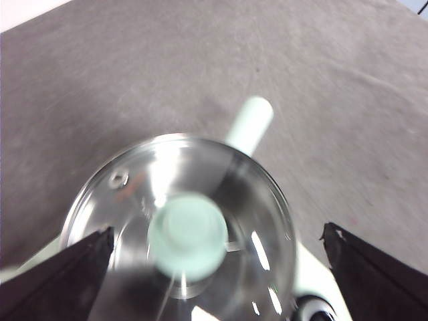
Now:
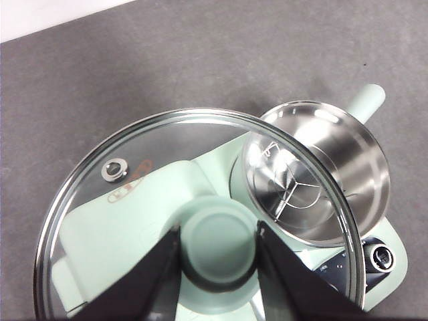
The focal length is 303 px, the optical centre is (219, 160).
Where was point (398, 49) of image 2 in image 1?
[291, 45]
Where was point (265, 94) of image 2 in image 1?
[144, 132]
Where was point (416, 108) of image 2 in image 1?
[324, 105]
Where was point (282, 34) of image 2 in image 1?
[155, 56]
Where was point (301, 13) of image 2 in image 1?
[174, 28]
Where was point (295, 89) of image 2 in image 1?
[183, 117]
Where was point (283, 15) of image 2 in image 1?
[153, 34]
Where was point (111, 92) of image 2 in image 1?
out of view
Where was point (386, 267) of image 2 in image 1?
out of view
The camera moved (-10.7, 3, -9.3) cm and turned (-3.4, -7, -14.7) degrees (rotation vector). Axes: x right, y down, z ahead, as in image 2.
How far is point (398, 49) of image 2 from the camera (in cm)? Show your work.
Same point in image 1: (291, 45)
Lens distortion: small
With the camera's turn undone = (291, 45) rotated by (3.4, 7, 14.7) degrees = (365, 47)
Parallax in x = 365 - 398 = -33 px
Pixels from centre = 365 - 219 = 146 px
Depth = (focal length * move right - pixels from centre * move ahead) / parallax = (303 * (-10.7) - 146 * (-9.3)) / (-33) = (-3242.1 - (-1357.8)) / (-33) = -1884.3 / (-33) = 57.1 cm
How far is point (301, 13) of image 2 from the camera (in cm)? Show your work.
Same point in image 1: (174, 28)
Lens distortion: small
With the camera's turn undone = (174, 28) rotated by (3.4, 7, 14.7) degrees = (248, 4)
Parallax in x = 248 - 301 = -53 px
Pixels from centre = 248 - 219 = 29 px
Depth = (focal length * move right - pixels from centre * move ahead) / parallax = (303 * (-10.7) - 29 * (-9.3)) / (-53) = (-3242.1 - (-269.7)) / (-53) = -2972.4 / (-53) = 56.1 cm
